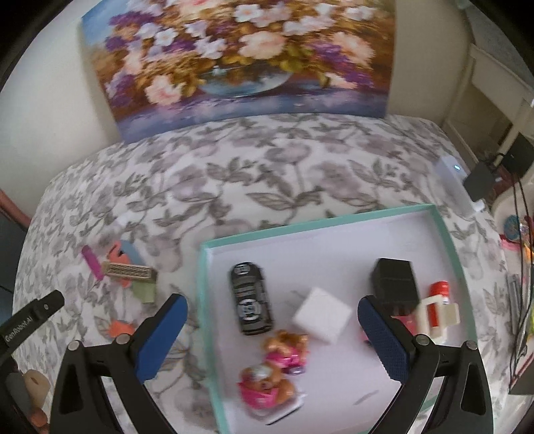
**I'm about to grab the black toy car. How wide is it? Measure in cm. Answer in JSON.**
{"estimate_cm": 3.2}

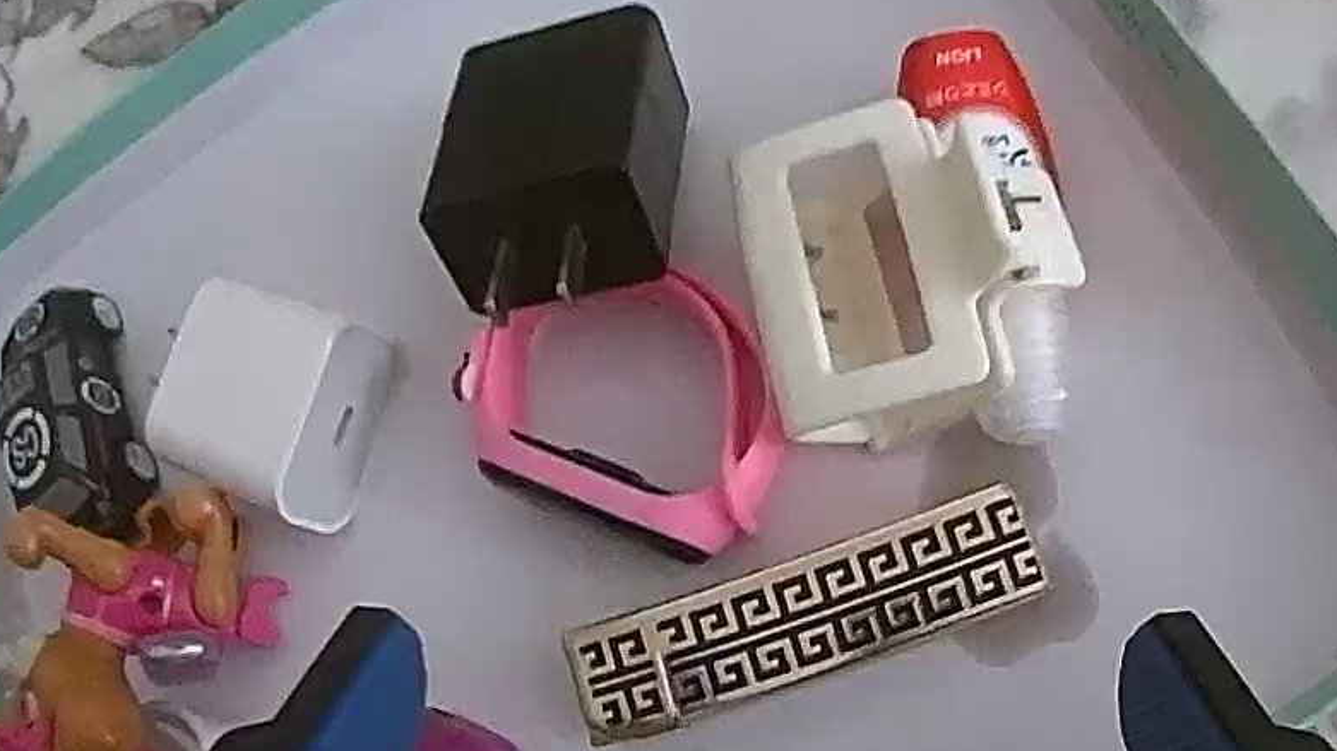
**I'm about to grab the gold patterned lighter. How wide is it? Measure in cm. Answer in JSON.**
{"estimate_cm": 1.9}

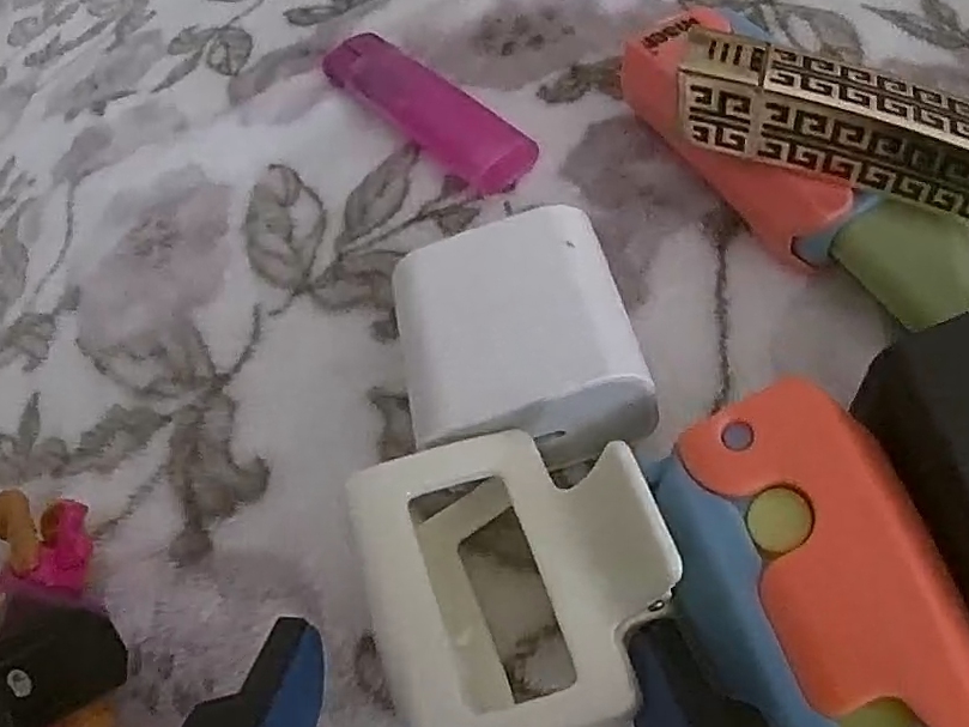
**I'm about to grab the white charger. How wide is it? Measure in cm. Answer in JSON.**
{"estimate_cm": 4.1}

